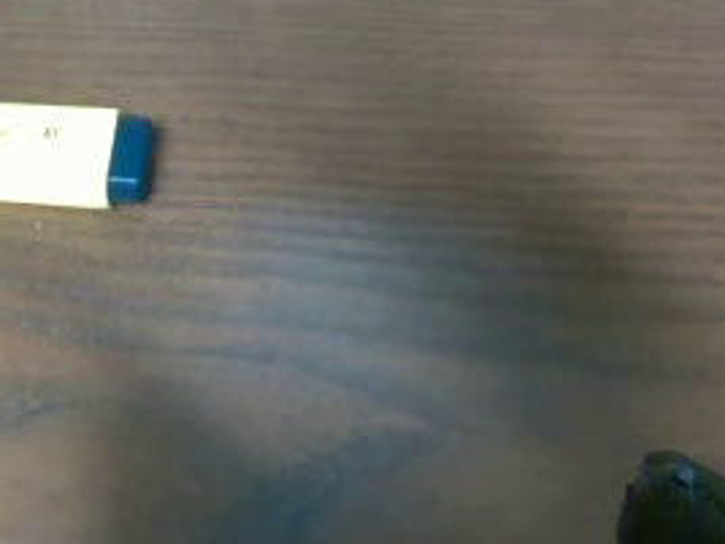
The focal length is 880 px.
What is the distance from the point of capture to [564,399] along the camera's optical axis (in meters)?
0.20

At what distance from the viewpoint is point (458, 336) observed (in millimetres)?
207

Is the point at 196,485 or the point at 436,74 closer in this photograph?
the point at 196,485

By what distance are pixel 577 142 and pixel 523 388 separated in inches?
2.71

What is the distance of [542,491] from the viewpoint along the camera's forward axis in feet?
0.64

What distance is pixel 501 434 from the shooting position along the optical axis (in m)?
0.20

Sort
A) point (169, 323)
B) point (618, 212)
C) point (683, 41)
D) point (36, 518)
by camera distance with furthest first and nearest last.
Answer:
1. point (683, 41)
2. point (618, 212)
3. point (169, 323)
4. point (36, 518)

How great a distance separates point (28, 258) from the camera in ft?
0.66

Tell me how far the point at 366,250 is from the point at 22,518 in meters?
0.10

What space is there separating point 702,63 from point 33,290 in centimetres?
18.5

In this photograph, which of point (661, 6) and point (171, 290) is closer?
point (171, 290)

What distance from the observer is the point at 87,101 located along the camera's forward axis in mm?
223

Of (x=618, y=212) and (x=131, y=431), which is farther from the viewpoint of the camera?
(x=618, y=212)

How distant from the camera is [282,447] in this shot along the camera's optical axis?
0.624ft

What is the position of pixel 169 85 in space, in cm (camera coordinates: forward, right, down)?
(22.8, -5.2, -5.0)

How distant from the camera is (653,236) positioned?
22.5 cm

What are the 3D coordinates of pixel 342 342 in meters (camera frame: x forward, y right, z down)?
(0.203, -0.006, 0.016)

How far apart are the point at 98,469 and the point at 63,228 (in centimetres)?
6.0

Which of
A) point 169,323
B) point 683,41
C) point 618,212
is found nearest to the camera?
point 169,323

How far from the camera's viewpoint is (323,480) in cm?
18.9

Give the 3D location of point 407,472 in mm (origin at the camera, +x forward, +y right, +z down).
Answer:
(192, 8, 41)

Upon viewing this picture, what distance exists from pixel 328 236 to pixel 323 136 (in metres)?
0.03

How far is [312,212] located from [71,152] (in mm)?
60
